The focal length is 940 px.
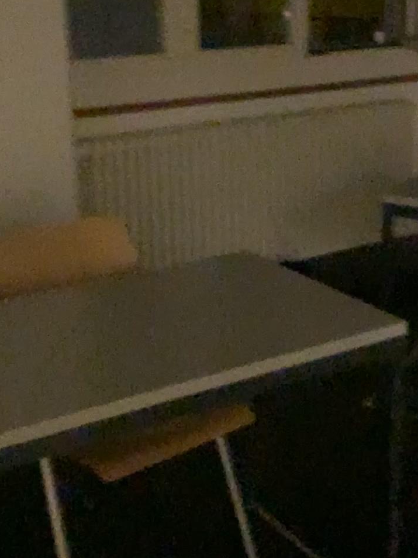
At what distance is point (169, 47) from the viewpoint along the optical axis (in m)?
3.64

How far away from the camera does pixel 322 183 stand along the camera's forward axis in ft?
13.2

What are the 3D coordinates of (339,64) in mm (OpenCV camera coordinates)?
(578, -942, 4078)

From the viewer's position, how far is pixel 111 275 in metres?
2.31

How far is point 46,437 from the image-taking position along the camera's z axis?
1563 millimetres

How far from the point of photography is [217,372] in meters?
1.70

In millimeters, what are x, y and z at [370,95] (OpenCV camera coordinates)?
(726, -821, 4157)

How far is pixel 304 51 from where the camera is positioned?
13.2ft

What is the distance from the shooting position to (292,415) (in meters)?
3.06

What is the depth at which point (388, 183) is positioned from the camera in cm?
417

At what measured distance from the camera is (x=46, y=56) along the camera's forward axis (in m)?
2.80

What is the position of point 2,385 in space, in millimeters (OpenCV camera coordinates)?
(-358, 183, 1660)
